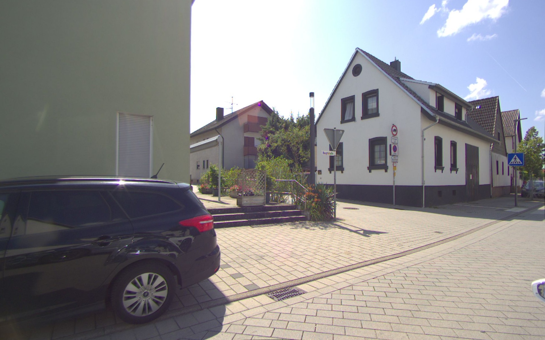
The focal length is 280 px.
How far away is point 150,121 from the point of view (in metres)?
7.11

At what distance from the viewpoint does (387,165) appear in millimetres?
15924

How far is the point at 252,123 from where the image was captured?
115ft

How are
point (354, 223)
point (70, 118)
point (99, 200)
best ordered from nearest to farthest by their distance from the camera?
1. point (99, 200)
2. point (70, 118)
3. point (354, 223)

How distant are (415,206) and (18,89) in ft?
49.3

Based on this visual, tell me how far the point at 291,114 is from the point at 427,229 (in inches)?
819

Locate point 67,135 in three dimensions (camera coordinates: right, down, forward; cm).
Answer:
(-446, -75, 602)

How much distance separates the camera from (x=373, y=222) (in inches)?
359

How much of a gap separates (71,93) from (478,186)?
2637cm

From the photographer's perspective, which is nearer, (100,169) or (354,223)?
(100,169)

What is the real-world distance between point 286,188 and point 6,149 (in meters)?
9.09

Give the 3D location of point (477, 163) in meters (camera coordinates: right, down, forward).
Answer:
(16.11, -0.69, 22.18)

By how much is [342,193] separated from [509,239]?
1180 centimetres

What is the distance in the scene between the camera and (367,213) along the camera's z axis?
11.2 m

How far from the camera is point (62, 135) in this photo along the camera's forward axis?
19.6 feet

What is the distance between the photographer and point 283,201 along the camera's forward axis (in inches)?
442

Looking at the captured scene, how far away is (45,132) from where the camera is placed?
5817 mm

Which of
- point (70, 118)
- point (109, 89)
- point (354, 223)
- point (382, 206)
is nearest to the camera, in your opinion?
point (70, 118)

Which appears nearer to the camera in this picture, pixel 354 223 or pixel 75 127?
pixel 75 127

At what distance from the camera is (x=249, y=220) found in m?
8.44

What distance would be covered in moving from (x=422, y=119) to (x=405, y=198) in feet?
13.7

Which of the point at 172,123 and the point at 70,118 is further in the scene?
the point at 172,123

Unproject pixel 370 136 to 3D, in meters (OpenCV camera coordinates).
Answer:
(5.79, -2.06, 16.81)
